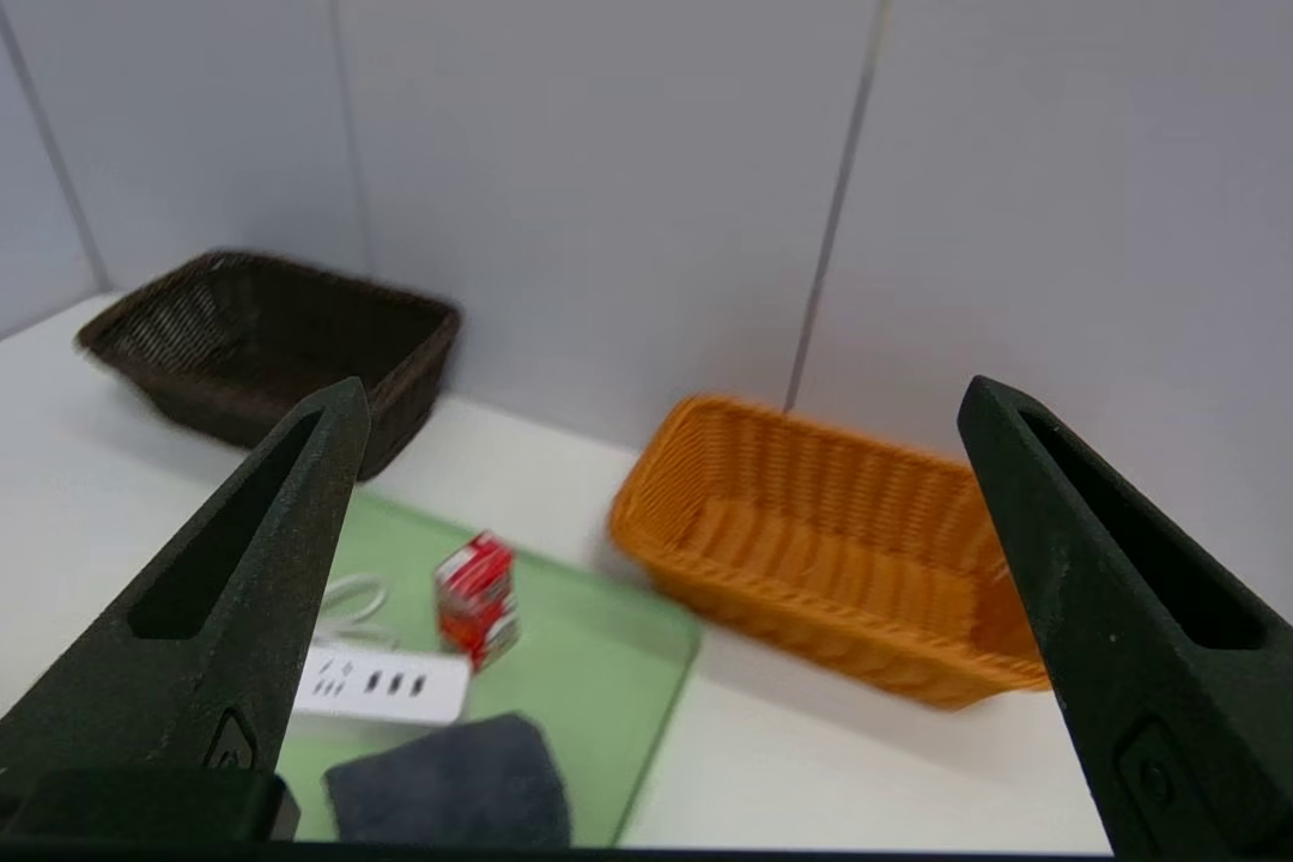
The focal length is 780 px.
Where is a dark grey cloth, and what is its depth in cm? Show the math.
Position in the image: (462, 788)
Opposite edges: (338, 824), (558, 775)
Apparent size = sqrt((558 - 338)^2 + (824 - 775)^2) = 225 px
Real size: about 11.3 cm
Distance from the camera = focal length * real size / apparent size = 780 * 11.3 / 225 = 39.2 cm
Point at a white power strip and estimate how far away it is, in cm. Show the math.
Position in the image: (362, 684)
Opposite edges: (379, 719), (385, 650)
Apparent size = sqrt((385 - 379)^2 + (719 - 650)^2) = 69 px
Real size: about 4.4 cm
Distance from the camera = focal length * real size / apparent size = 780 * 4.4 / 69 = 49.7 cm
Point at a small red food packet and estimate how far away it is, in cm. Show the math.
Position in the image: (473, 578)
Opposite edges: (436, 604), (514, 599)
Apparent size = sqrt((514 - 436)^2 + (604 - 599)^2) = 78 px
Real size: about 4.9 cm
Distance from the camera = focal length * real size / apparent size = 780 * 4.9 / 78 = 49.0 cm
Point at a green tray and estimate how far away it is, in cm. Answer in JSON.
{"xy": [590, 672], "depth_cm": 52.0}
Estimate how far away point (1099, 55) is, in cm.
41.0
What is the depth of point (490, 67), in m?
0.557
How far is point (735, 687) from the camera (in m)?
0.520
